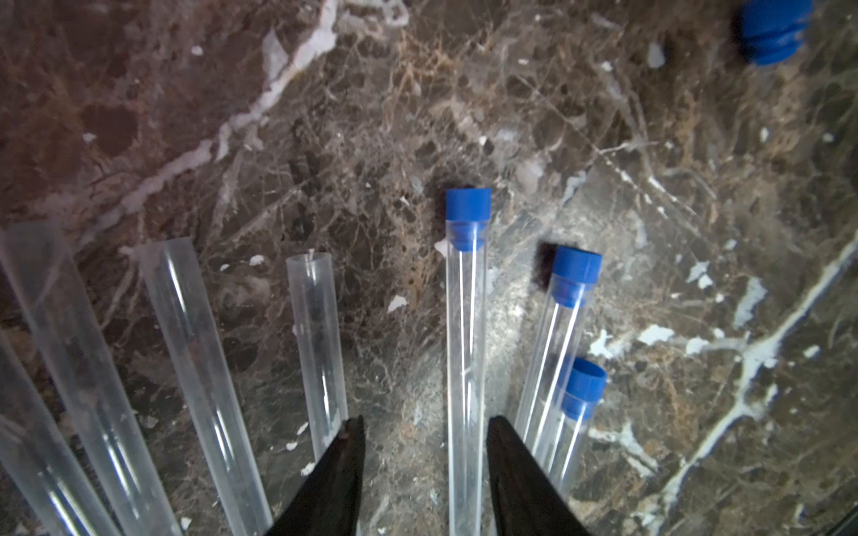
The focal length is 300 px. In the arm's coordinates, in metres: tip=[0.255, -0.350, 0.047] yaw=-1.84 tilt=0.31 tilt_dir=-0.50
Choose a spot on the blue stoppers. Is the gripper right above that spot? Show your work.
Blue stoppers: at (468, 204)
Going straight down, the gripper lands at: (417, 376)
Gap right in the picture ~ 0.016 m
Gap up in the picture ~ 0.067 m
Picture right, in the arm's axes = (cos(yaw), sin(yaw)) = (cos(-1.84), sin(-1.84)) = (-0.266, -0.964)
Picture up, in the arm's axes = (-sin(yaw), cos(yaw)) = (0.964, -0.266)
Move = gap right * picture right + gap up * picture up = 0.016 * (-0.266, -0.964) + 0.067 * (0.964, -0.266) = (0.060, -0.033) m
Target = tip + move = (0.255, -0.350) + (0.060, -0.033) = (0.315, -0.383) m
Length of the move = sqrt(0.060**2 + (-0.033)**2) = 0.068 m
Lined up (within 0.02 m)? 0.068 >= 0.02, so no
